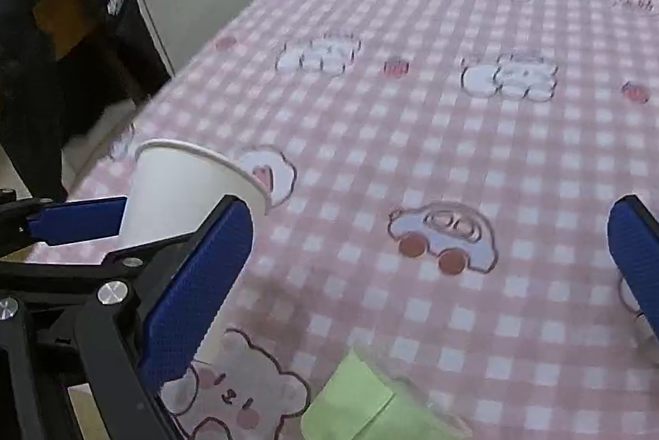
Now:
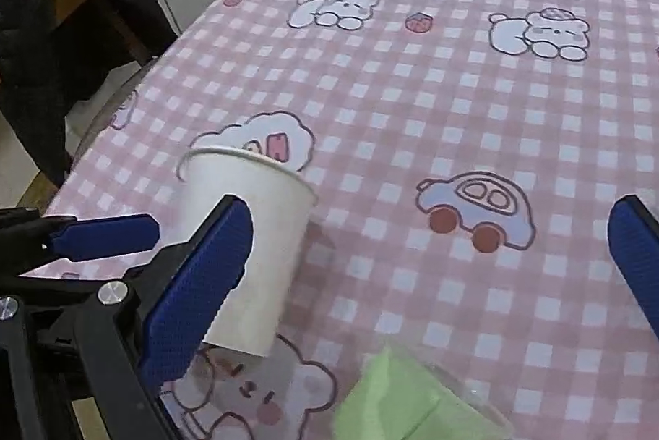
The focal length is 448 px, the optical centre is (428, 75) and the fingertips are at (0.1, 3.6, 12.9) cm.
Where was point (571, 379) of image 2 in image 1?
[531, 391]
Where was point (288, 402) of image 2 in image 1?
[266, 408]
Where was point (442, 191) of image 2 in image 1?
[412, 220]
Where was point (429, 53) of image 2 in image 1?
[405, 95]
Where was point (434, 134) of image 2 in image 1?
[407, 169]
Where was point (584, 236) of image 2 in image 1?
[545, 259]
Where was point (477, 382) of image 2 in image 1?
[440, 393]
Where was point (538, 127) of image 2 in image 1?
[504, 161]
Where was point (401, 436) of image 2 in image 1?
[369, 430]
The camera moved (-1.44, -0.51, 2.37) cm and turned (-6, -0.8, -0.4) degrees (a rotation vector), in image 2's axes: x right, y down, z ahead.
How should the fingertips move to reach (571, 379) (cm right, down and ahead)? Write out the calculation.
Same point in image 1: (531, 391)
Lens distortion: large, but it mostly cancels out here
Corrected for the turn = (531, 391) rotated by (6, 0.8, 0.4) degrees = (529, 327)
Disparity in y = 327 − 379 = -52 px
Pixels from centre = 327 − 75 = 252 px
Depth = (focal length × move down − pixels from centre × move ahead) / disparity = (448 × (-0.51) − 252 × 2.37) / (-52) = (-228.48 − 597.24) / (-52) = -825.72 / (-52) = 15.9 cm
Right of the camera ≈ 6.4 cm
Down from the camera ≈ 13.6 cm
Offset = (right, down, depth) − fingertips = (6.4, 13.6, 15.9) − (0.1, 3.6, 12.9) = (6.3, 10.0, 3.0) cm
If I closed now, would that point be between the fingertips? no
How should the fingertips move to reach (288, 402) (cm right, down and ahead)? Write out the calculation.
Same point in image 1: (266, 408)
Lens distortion: too large to triangulate
Depth ≈ 16.0 cm
Right of the camera ≈ -6.5 cm
Down from the camera ≈ 15.2 cm
Offset = (right, down, depth) − fingertips = (-6.5, 15.2, 16.0) − (0.1, 3.6, 12.9) = (-6.6, 11.6, 3.1) cm
If I closed now, would that point be between the fingertips? no
